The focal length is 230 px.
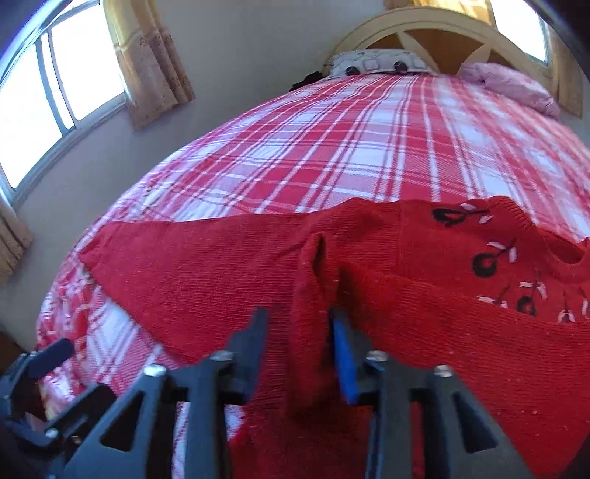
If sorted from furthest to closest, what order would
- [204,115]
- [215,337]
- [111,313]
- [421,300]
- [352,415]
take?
[204,115] → [111,313] → [215,337] → [421,300] → [352,415]

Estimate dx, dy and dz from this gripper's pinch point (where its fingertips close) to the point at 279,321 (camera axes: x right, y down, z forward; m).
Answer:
(-0.012, 0.005, 0.007)

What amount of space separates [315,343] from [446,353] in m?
0.073

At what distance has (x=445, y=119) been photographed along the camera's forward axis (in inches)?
12.19

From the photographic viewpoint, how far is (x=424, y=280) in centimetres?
12.8

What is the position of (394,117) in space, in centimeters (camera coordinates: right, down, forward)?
(17.8, -24.9, 33.3)

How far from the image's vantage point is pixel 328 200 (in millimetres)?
216

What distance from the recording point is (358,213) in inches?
6.94

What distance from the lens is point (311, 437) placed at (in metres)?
0.083

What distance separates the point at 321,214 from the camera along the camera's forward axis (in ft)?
0.627

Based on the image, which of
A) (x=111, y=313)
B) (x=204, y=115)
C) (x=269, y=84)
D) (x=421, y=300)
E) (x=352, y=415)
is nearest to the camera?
(x=352, y=415)

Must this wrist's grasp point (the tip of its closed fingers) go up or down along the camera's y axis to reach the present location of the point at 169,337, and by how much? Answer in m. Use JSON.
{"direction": "down", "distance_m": 0.028}

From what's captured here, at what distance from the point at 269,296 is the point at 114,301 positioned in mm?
193

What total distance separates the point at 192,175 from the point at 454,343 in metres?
0.410

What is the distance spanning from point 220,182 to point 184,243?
0.397 ft

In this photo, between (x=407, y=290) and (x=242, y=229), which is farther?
(x=242, y=229)

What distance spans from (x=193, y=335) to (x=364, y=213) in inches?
6.33

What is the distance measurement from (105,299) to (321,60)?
1.981 m

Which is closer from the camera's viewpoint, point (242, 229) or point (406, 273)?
point (406, 273)

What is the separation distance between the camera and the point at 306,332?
0.338 ft

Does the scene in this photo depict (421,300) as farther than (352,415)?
Yes

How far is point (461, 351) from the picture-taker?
91mm

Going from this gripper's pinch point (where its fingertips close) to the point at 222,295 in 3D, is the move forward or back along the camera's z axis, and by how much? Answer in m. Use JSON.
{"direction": "forward", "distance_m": 0.030}

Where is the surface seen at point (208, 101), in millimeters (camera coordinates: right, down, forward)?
(-593, -1021, 1182)

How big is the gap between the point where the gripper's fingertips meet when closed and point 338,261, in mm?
45

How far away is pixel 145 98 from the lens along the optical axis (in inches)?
31.82

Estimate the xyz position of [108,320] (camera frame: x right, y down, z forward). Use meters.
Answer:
(-0.209, 0.074, 0.178)
